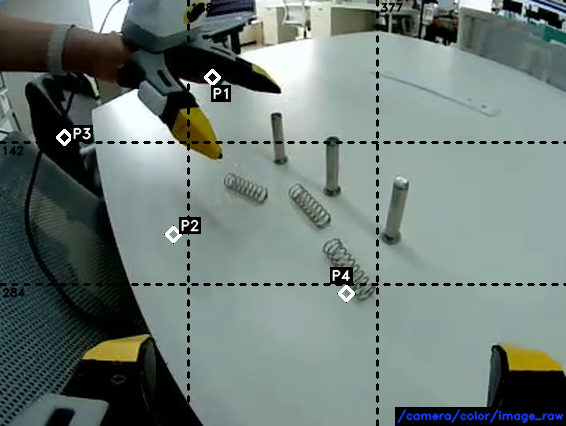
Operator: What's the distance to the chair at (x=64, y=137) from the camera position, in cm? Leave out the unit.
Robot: 81.8
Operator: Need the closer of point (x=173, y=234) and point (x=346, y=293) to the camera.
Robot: point (x=346, y=293)
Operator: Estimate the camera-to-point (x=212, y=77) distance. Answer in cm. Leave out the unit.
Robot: 28.2
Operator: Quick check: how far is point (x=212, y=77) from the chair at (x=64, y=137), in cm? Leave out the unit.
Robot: 90.0
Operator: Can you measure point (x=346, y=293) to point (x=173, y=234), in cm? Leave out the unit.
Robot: 16.6
